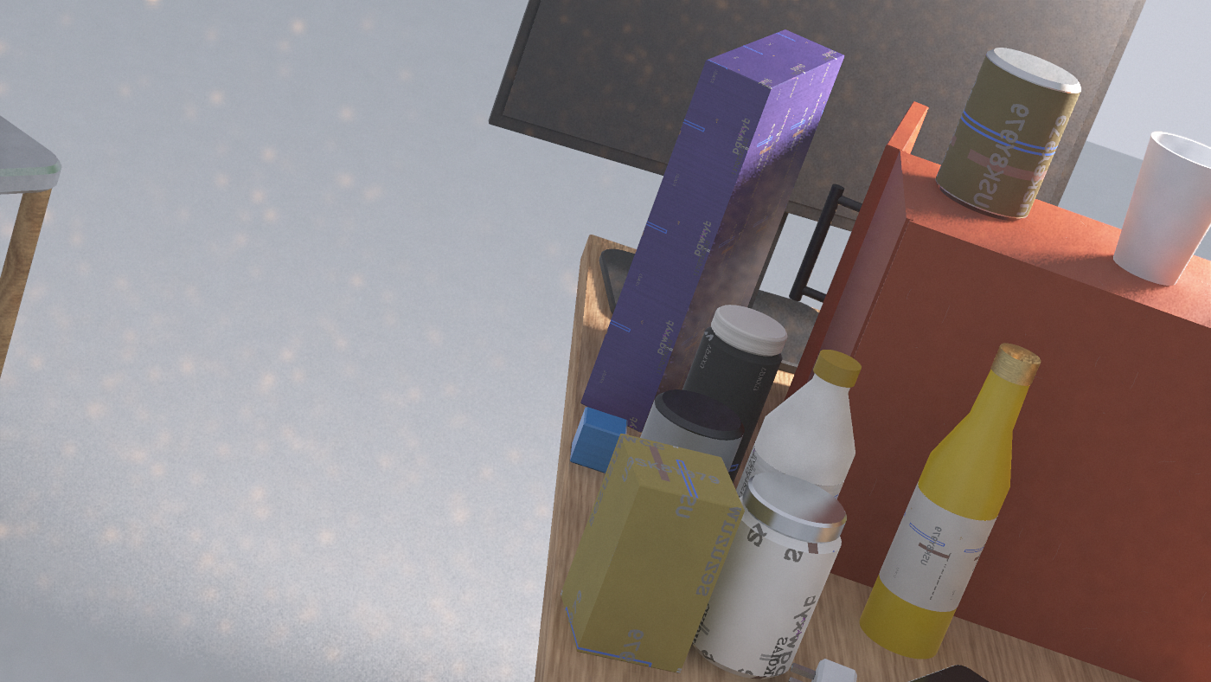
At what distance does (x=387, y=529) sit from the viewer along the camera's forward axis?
320.4 centimetres

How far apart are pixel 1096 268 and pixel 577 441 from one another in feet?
1.321

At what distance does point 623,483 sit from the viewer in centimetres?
162.4

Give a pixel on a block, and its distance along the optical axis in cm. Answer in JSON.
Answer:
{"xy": [596, 439], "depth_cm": 189.3}

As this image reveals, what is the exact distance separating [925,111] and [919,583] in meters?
0.482

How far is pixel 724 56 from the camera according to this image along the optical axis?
1.932m

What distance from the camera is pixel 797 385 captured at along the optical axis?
202.3cm

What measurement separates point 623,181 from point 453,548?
68.75 inches

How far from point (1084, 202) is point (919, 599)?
423.2 cm

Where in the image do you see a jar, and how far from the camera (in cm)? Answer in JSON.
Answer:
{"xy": [771, 576], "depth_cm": 164.6}

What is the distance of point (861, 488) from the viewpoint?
1.851 metres

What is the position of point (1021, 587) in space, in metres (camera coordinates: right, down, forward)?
(0.308, 0.182, 1.868)

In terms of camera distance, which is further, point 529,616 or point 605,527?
point 529,616

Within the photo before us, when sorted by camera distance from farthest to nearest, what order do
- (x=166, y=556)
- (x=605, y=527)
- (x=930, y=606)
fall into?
(x=166, y=556), (x=930, y=606), (x=605, y=527)

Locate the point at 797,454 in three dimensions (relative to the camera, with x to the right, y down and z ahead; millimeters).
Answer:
(130, 77, 1702)

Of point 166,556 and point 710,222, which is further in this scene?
point 166,556

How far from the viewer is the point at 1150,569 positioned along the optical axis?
185.4 cm

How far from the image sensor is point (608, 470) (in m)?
1.662

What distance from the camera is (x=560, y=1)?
7.093 ft
